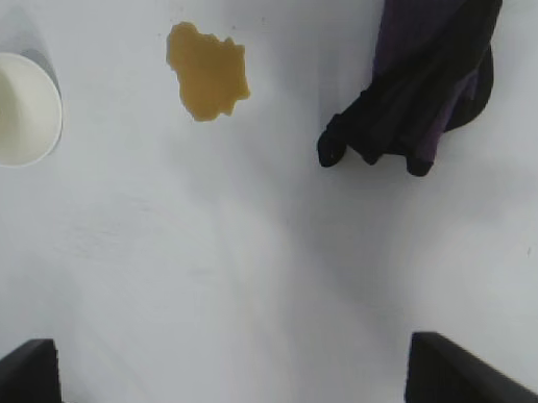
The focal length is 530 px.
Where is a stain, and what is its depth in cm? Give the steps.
Pixel: (209, 70)
Opposite edges: (203, 33), (213, 120)
Apparent span = √((213 - 203)² + (120 - 33)²) = 88 px
Real span ≈ 5.4 cm
Distance from the camera = focal length × real span / apparent span = 530 × 5.4 / 88 = 32.5 cm
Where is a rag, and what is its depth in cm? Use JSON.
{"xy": [417, 89], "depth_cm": 23.9}
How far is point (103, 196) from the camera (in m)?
0.421
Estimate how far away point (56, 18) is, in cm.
42.1
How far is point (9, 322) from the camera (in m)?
0.533
